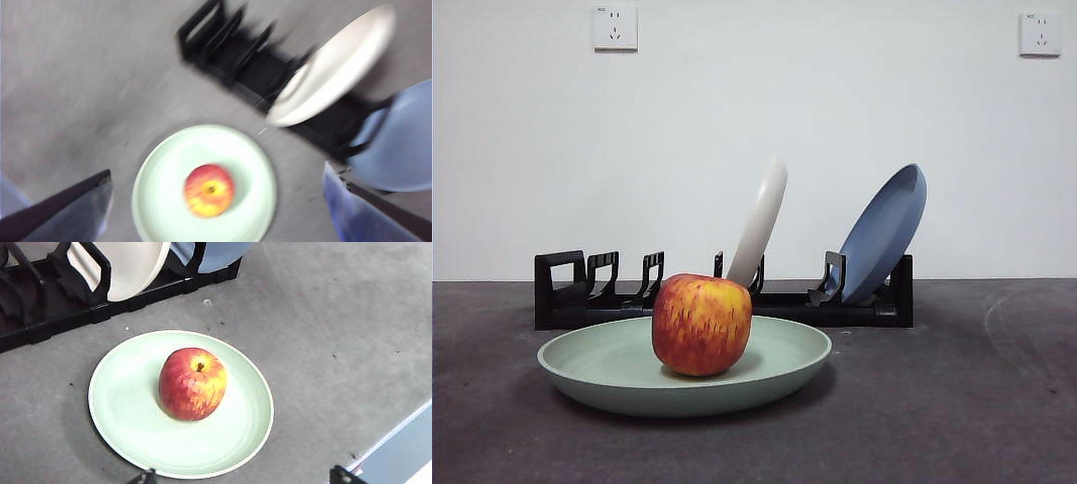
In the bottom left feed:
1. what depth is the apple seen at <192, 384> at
The depth is 42.3 centimetres.
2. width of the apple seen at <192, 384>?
Roughly 7.3 centimetres.
